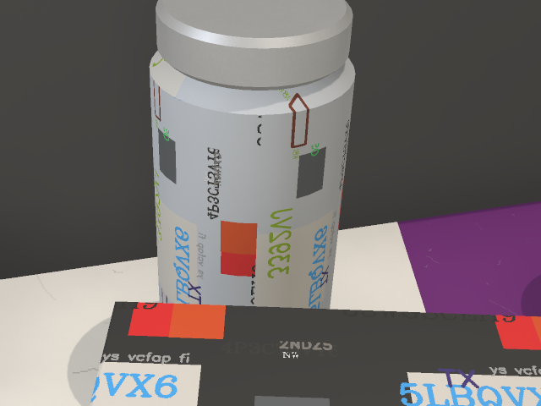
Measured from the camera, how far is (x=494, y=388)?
196 mm

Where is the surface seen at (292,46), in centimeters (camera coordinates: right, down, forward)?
(0.6, -4.1, 21.6)

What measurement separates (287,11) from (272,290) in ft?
0.279

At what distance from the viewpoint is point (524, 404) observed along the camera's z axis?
0.631ft

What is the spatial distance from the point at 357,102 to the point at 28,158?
0.432 ft

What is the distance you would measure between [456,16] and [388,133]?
0.055 m

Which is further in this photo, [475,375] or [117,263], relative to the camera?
[117,263]

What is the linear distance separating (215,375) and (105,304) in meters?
0.142

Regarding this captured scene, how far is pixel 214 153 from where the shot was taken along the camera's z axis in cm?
23.1

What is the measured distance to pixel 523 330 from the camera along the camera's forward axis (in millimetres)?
214

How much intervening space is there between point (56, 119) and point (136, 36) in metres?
0.043

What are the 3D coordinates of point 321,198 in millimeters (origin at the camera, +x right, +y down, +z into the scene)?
(15, -1, 249)

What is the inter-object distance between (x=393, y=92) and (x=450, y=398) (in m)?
0.175

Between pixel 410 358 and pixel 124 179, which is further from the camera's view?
pixel 124 179

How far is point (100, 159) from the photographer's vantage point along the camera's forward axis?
1.050 feet

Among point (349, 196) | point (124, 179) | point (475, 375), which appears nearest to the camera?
point (475, 375)

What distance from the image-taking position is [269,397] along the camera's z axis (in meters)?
0.191

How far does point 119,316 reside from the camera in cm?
21.1

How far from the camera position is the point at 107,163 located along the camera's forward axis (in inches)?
12.68

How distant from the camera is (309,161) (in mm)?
237

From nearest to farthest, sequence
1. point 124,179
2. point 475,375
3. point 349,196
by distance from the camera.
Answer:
point 475,375
point 124,179
point 349,196

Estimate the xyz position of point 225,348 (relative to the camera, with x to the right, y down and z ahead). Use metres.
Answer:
(-0.011, 0.036, 0.204)

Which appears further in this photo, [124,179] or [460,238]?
[460,238]
